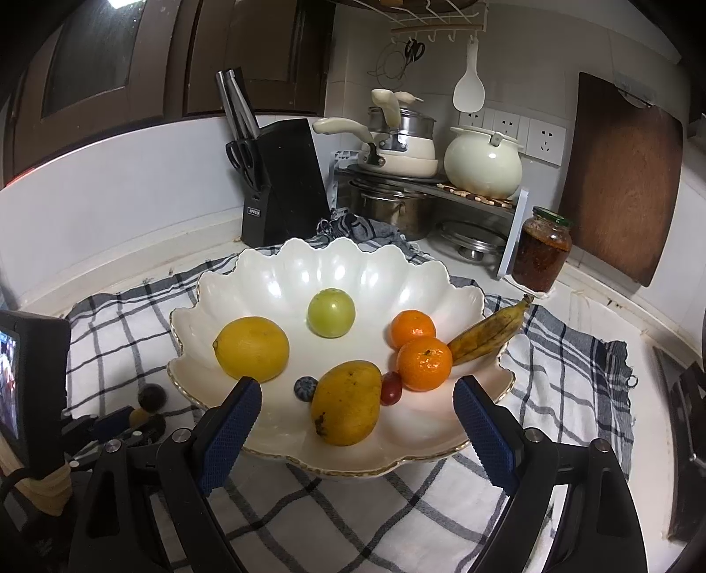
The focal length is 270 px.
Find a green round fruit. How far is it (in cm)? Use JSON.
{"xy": [332, 309], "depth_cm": 25.8}
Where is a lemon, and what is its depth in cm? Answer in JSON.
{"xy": [251, 345], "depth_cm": 18.9}
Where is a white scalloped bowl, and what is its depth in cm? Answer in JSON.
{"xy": [276, 287], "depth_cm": 30.2}
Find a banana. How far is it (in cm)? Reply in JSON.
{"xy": [493, 331], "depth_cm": 18.4}
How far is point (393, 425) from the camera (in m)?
0.192
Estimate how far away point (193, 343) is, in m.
0.188
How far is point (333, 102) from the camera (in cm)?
54.4
